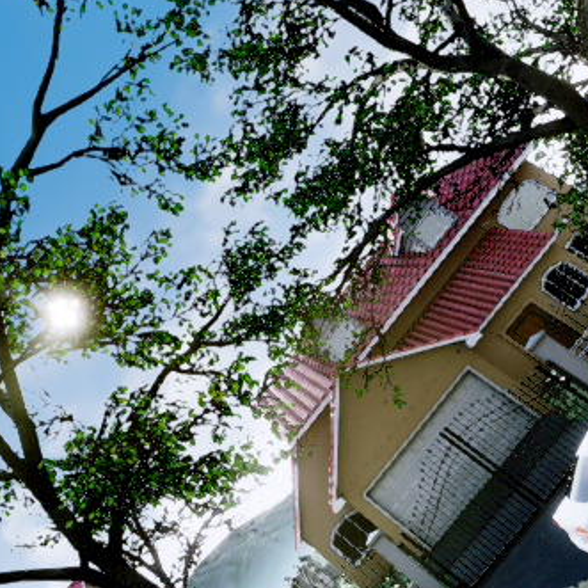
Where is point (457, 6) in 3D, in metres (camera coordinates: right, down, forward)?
(3.15, -5.53, 12.89)

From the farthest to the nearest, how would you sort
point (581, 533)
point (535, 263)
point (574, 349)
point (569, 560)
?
1. point (535, 263)
2. point (574, 349)
3. point (569, 560)
4. point (581, 533)

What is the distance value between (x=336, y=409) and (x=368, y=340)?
259 inches

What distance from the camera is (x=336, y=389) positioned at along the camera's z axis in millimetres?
17822

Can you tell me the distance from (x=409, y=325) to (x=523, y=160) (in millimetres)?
8042

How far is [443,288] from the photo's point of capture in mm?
24680

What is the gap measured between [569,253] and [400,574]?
13.2m

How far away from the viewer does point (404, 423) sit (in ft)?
57.7

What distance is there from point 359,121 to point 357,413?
9696mm

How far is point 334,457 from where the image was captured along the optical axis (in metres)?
17.2

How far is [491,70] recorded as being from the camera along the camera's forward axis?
13154 mm

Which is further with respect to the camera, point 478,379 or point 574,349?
point 574,349

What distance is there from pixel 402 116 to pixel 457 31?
4129mm

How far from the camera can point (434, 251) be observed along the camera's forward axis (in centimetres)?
2486

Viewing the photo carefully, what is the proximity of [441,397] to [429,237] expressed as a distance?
31.4 ft

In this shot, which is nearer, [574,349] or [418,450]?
[418,450]

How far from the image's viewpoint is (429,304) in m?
24.6

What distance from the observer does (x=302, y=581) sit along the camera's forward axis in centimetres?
3072

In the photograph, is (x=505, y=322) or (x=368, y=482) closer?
(x=368, y=482)

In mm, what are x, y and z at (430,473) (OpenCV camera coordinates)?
(4132, 5600, 17188)

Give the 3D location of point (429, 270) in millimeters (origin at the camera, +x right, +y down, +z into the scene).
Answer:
(5371, -671, 24371)

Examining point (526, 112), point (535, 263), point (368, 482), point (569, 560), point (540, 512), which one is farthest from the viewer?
point (535, 263)

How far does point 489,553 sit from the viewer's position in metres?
13.4
